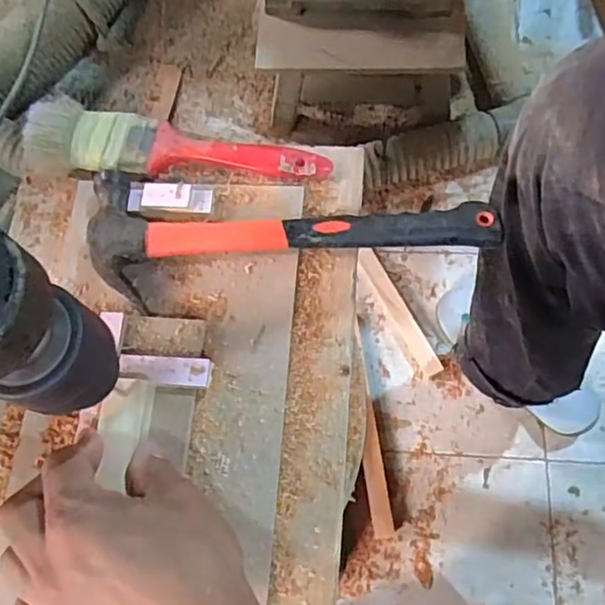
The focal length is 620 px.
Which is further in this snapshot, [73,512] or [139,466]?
[139,466]

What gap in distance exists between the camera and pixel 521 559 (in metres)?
0.775

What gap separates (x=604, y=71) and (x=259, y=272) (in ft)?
0.771

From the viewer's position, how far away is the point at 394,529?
79.4cm

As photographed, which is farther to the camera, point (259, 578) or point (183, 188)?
point (183, 188)

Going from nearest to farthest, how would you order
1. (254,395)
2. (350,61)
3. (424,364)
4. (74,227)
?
(254,395) → (74,227) → (350,61) → (424,364)

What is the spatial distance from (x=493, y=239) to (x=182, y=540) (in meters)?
0.260

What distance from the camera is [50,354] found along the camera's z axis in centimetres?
24.9

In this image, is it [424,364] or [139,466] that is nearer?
[139,466]

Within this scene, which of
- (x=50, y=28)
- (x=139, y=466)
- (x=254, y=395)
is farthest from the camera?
(x=50, y=28)

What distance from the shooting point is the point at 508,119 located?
3.002 ft

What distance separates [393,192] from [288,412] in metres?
0.643

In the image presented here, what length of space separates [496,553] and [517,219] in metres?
0.504

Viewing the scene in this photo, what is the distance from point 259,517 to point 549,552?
0.568m

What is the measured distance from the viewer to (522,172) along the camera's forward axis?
0.411 m

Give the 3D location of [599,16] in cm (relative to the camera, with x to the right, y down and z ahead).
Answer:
(49.6, -47.6, 103.1)

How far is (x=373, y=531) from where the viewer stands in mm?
793

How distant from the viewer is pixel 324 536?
13.99 inches

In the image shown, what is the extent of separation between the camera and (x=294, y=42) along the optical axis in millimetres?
768

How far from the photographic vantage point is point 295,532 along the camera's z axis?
0.357 meters

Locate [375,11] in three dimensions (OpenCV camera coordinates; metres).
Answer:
(0.090, -0.357, 0.758)

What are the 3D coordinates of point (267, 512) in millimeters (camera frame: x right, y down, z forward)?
(-20, 122, 358)

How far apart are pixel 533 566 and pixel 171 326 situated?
0.617 metres
